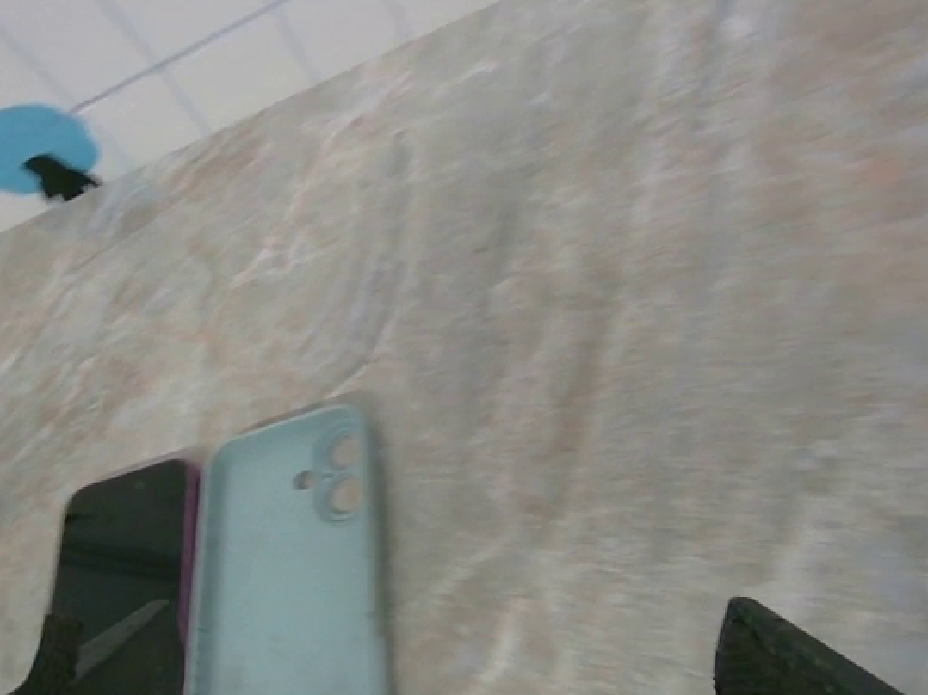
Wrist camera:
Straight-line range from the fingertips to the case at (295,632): 6.2 in.
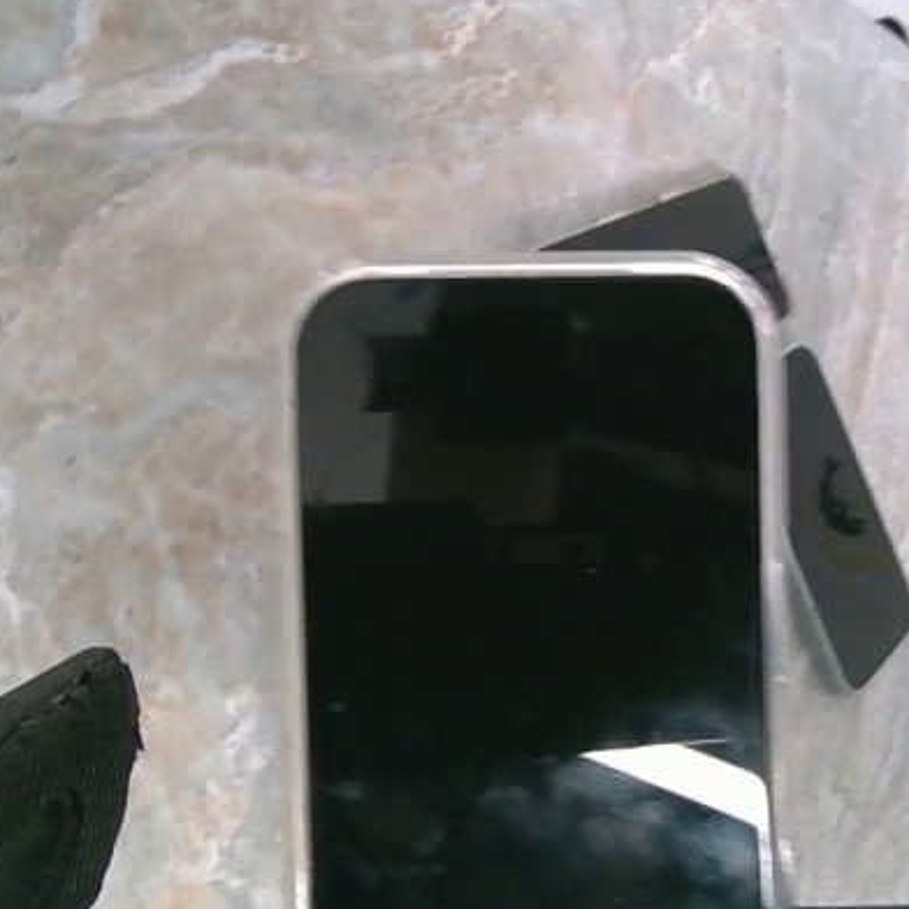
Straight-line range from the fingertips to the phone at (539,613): 1.6 in.
